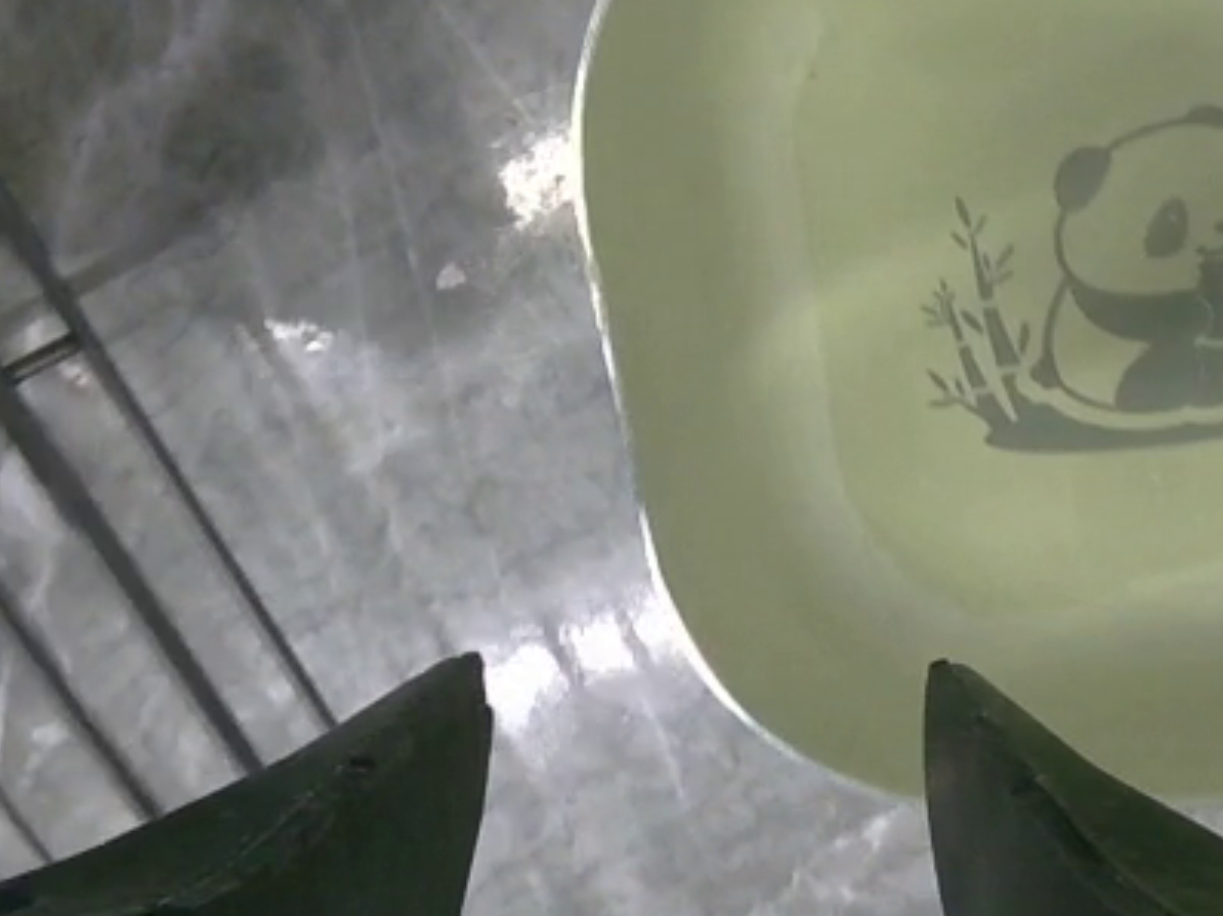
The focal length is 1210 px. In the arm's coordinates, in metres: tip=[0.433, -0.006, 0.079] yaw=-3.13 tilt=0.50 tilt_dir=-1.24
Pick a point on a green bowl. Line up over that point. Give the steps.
Green bowl: pixel (1144, 241)
Spot straight below the gripper: (780, 509)
Gap right in the image: about 0.056 m
Gap up in the image: about 0.046 m
Image right, in the arm's axes = (cos(yaw), sin(yaw)) = (cos(-3.13), sin(-3.13)) = (-1.000, -0.012)
Image up, in the arm's axes = (-sin(yaw), cos(yaw)) = (0.012, -1.000)
Move = gap right * image right + gap up * image up = 0.056 * (-1.000, -0.012) + 0.046 * (0.012, -1.000) = (-0.055, -0.047) m
Goal = tip + move = (0.433, -0.006) + (-0.055, -0.047) = (0.378, -0.053) m
Distance to move = sqrt((-0.055)^2 + (-0.047)^2) = 0.072 m
Lined up before the move (within 0.02 m)? 0.072 >= 0.02, so no
